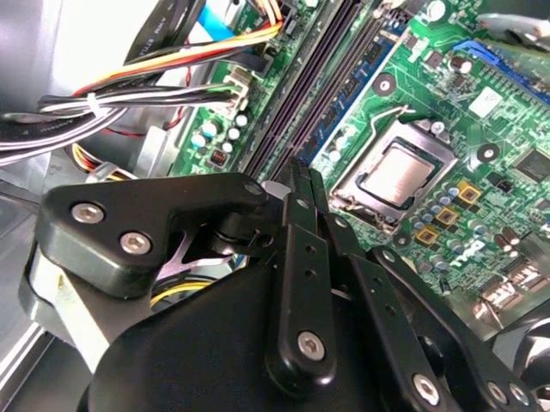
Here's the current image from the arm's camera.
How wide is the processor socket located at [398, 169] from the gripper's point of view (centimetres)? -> 6.6 centimetres.
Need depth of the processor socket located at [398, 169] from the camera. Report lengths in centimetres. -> 19.7 centimetres.
